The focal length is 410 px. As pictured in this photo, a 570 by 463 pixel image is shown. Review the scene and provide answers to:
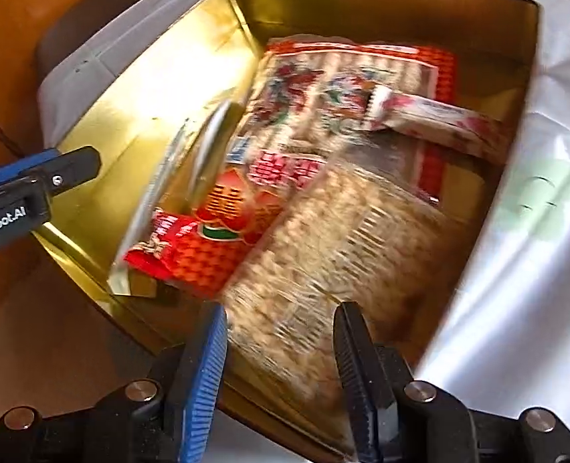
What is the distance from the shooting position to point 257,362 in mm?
167

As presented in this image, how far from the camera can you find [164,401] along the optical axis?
7.8 centimetres

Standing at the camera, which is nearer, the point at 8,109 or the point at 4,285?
the point at 8,109

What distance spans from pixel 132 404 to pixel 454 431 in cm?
6.3

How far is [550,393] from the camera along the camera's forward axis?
0.141 metres

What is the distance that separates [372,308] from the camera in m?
0.164

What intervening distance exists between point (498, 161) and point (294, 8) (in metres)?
0.223

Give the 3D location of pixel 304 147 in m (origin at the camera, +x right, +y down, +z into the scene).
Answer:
(0.011, -0.048, 0.230)

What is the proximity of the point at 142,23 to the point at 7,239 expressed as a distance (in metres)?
0.426

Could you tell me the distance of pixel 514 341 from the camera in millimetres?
161

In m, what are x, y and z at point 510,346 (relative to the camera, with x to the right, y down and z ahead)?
(0.101, 0.053, 0.160)

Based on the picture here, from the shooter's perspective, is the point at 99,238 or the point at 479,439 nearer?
the point at 479,439

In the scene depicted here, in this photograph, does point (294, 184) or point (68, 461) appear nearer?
point (68, 461)

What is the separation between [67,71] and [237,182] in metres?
0.389

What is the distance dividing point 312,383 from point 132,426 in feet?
0.331

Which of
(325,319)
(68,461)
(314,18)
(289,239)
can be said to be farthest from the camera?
(314,18)

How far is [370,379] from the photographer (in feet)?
0.277

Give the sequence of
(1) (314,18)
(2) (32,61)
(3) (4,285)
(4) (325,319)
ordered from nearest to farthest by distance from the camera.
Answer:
(4) (325,319)
(1) (314,18)
(2) (32,61)
(3) (4,285)

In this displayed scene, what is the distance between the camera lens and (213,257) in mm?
220

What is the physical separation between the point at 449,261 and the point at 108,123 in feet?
0.863

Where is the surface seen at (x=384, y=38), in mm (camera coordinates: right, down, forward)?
(78, -149, 289)

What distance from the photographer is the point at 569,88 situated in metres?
0.207

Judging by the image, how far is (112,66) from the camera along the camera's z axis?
41.3cm
